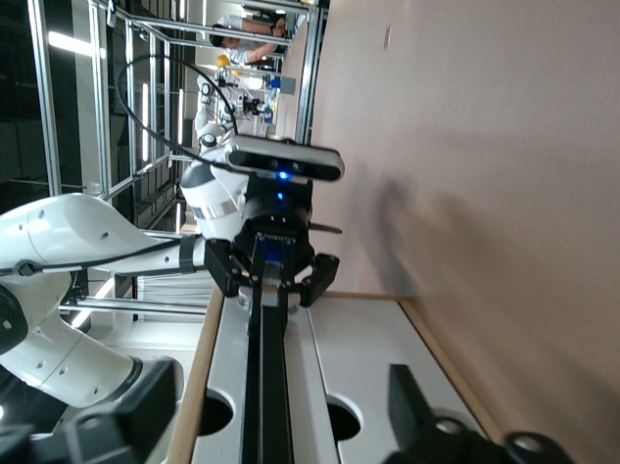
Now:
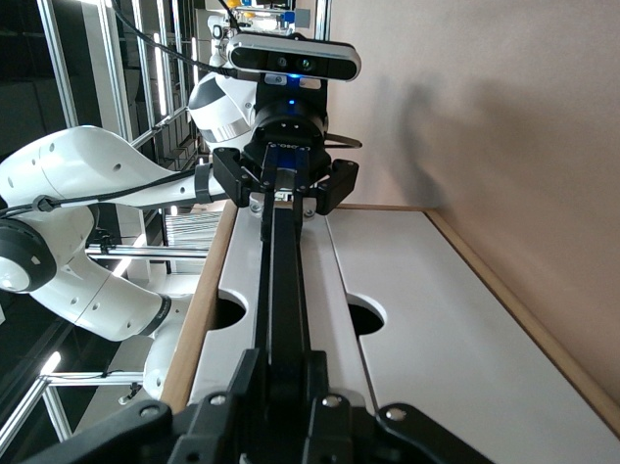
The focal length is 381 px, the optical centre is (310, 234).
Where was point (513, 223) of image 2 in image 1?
[476, 329]
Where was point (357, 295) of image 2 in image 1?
[336, 395]
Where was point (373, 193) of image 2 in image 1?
[350, 268]
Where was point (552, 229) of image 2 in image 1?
[509, 343]
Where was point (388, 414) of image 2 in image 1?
on the gripper
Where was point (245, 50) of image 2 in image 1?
[241, 153]
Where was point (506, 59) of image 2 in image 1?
[470, 183]
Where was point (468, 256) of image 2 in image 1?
[437, 353]
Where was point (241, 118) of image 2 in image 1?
[229, 200]
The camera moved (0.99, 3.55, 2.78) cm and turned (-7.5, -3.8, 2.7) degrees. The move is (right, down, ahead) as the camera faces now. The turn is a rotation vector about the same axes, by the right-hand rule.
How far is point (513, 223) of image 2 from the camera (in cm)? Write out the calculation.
In image 1: (476, 329)
Lens distortion: small
Without the rotation = (476, 329) rotated by (7.5, 3.8, -2.7) degrees = (506, 271)
Shift in y = 271 - 223 = 48 px
Pixels from centre = 271 - 234 = 37 px
Depth = (focal length * move down - pixels from centre * move ahead) / shift = (381 * 3.55 - 37 * 2.78) / 48 = (1352.55 - 102.86) / 48 = 1249.69 / 48 = 26.0 cm
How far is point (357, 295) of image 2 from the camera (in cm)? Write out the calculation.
In image 1: (336, 395)
Lens distortion: small
Without the rotation = (336, 395) rotated by (7.5, 3.8, -2.7) degrees = (366, 338)
Shift in y = 338 - 295 = 43 px
Pixels from centre = 338 - 234 = 104 px
Depth = (focal length * move down - pixels from centre * move ahead) / shift = (381 * 3.55 - 104 * 2.78) / 43 = (1352.55 - 289.12) / 43 = 1063.43 / 43 = 24.7 cm
